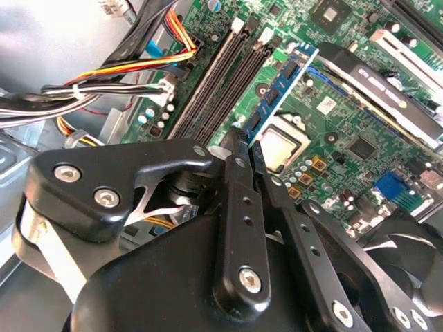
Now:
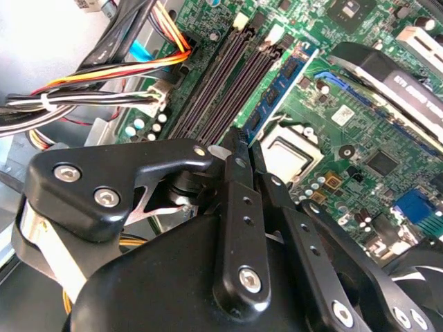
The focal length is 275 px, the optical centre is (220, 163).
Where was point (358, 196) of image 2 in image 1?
[342, 178]
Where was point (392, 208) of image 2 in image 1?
[372, 189]
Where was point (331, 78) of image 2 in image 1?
[314, 73]
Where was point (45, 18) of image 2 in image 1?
[69, 21]
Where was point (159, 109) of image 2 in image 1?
[168, 100]
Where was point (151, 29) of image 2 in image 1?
[162, 31]
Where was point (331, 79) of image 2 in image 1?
[315, 73]
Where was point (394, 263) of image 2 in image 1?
[370, 233]
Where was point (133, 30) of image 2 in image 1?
[149, 32]
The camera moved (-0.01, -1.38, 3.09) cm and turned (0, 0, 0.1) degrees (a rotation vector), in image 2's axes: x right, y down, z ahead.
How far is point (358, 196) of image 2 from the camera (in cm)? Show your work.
Match in image 1: (342, 178)
Lens distortion: small
Without the rotation = (342, 178) rotated by (0, 0, -0.1) degrees = (342, 178)
Disparity in y = 178 − 196 = -18 px
Pixels from centre = 178 − 163 = 15 px
Depth = (focal length × move down − pixels from centre × move ahead) / disparity = (275 × (-1.38) − 15 × 3.09) / (-18) = (-379.5 − 46.35) / (-18) = -425.85 / (-18) = 23.7 cm
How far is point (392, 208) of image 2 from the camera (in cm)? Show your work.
Match in image 1: (372, 189)
Lens distortion: small
Without the rotation = (372, 189) rotated by (0, 0, -0.1) degrees = (372, 189)
Disparity in x = 372 − 392 = -20 px
Pixels from centre = 372 − 220 = 152 px
Depth = (focal length × move right − pixels from centre × move ahead) / disparity = (275 × (-0.01) − 152 × 3.09) / (-20) = (-2.75 − 469.68) / (-20) = -472.43 / (-20) = 23.6 cm
